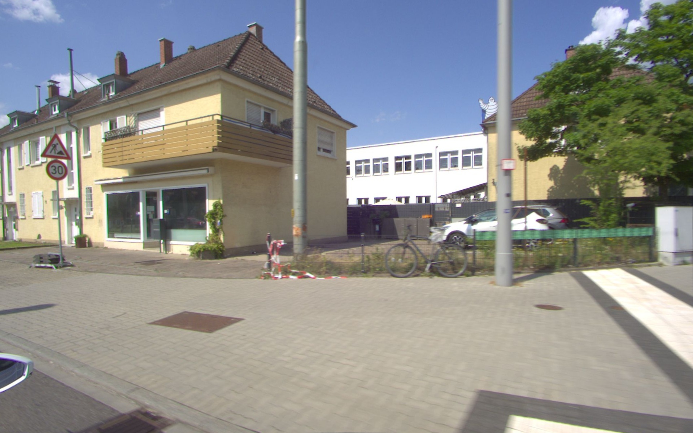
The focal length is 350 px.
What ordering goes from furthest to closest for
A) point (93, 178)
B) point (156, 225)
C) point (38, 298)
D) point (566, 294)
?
point (93, 178) > point (156, 225) > point (38, 298) > point (566, 294)

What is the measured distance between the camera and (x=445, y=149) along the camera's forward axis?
4346 cm

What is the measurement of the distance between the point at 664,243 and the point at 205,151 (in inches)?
513

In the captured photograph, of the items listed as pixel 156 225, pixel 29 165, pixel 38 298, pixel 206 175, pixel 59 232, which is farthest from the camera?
pixel 29 165

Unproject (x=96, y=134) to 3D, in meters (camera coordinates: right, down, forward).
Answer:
(-12.05, -4.11, 17.04)

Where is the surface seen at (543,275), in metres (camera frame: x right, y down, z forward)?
(4.33, 1.10, 7.79)

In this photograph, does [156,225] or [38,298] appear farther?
[156,225]

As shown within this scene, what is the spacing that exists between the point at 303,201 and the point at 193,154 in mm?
5453

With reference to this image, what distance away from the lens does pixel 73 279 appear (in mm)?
8543

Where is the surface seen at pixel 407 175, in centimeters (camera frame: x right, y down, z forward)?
(785, -601, 4612)

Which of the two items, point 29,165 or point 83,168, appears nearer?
point 83,168

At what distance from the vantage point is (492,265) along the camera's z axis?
27.8 ft

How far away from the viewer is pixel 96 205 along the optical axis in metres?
17.2

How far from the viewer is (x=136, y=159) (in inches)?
532

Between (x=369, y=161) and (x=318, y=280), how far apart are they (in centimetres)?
4227

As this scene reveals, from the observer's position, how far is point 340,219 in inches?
777

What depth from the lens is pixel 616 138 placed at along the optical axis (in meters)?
9.98

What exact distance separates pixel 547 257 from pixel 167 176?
525 inches

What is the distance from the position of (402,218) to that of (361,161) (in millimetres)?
30139

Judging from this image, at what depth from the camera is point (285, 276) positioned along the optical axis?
26.7ft

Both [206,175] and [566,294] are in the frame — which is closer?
[566,294]

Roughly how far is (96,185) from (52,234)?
5.51 meters

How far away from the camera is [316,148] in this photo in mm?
17633
